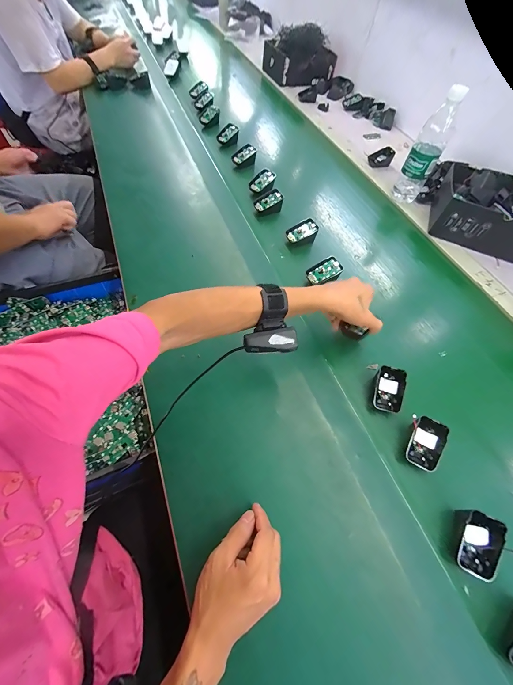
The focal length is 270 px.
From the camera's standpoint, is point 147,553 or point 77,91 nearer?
point 147,553

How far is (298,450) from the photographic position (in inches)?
15.97

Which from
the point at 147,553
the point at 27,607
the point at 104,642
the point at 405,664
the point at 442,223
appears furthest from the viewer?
the point at 442,223

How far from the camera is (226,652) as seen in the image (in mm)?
272

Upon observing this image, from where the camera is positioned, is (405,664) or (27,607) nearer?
(27,607)

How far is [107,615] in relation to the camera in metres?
0.38

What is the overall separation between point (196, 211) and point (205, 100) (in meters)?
0.55

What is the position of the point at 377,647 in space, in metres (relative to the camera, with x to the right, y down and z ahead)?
(0.134, 0.338, 0.305)

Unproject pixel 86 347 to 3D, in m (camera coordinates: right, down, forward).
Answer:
(-0.155, 0.005, 0.250)

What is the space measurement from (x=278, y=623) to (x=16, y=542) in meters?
0.29

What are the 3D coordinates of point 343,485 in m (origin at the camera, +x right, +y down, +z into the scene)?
(0.119, 0.195, 0.375)

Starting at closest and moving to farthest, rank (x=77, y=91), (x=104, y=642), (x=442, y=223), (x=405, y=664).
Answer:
(x=405, y=664), (x=104, y=642), (x=442, y=223), (x=77, y=91)

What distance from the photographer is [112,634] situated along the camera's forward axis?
37.5cm

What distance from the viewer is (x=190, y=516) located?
0.36 metres

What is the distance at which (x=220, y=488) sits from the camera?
38.8 centimetres

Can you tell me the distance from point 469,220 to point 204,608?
816mm

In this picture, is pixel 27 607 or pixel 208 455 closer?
pixel 27 607

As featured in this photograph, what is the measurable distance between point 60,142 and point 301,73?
1039mm

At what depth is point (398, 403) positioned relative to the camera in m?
0.42

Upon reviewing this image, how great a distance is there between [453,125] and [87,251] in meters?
1.16

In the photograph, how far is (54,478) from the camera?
0.26 meters

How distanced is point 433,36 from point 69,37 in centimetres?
143.2

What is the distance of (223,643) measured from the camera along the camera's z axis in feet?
0.88
